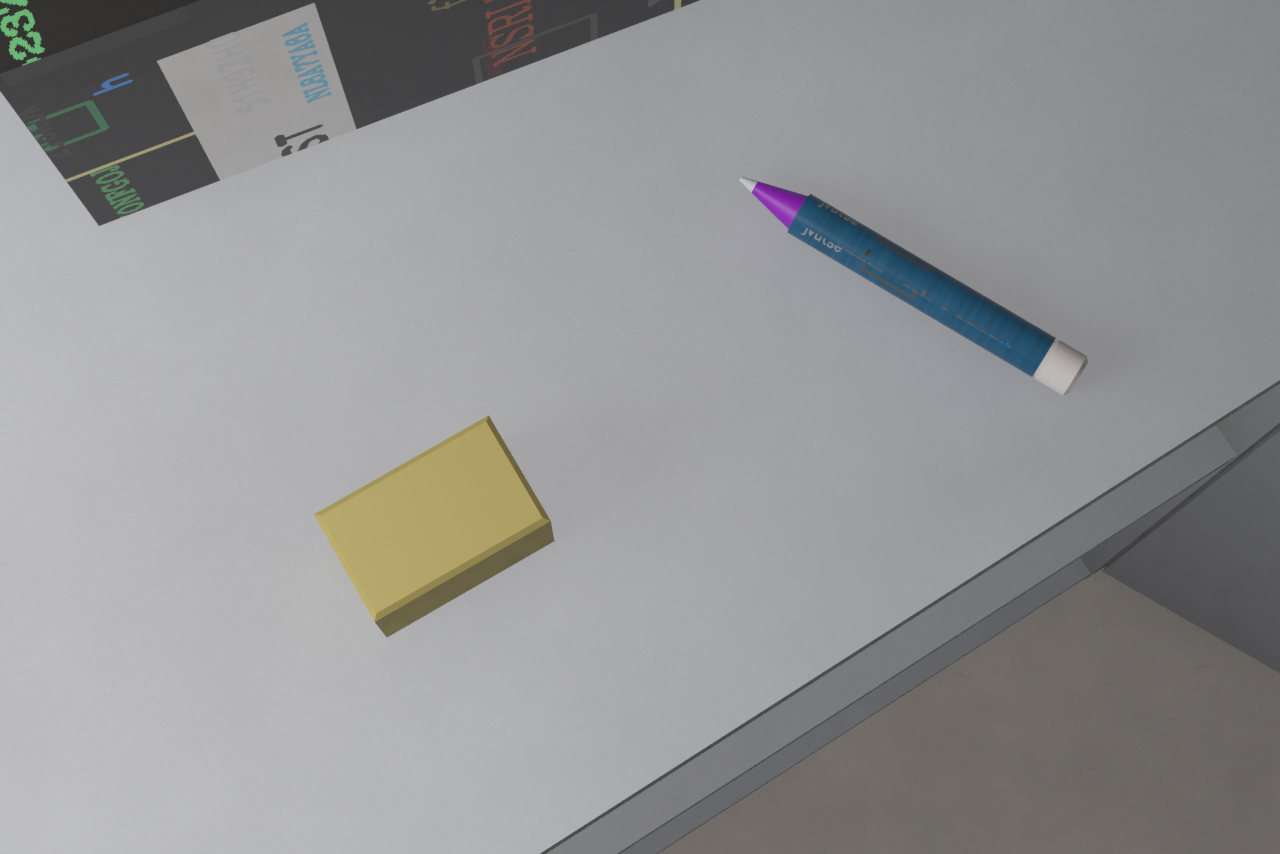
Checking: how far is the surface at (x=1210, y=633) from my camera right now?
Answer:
approximately 109.9cm
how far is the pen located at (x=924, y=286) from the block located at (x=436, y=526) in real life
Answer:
approximately 12.8cm
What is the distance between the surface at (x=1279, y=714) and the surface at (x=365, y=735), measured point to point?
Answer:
approximately 66.3cm
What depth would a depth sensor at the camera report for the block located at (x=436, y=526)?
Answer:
approximately 52.1cm
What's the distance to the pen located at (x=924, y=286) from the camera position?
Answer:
approximately 55.3cm
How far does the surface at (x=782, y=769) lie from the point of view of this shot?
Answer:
approximately 107.2cm
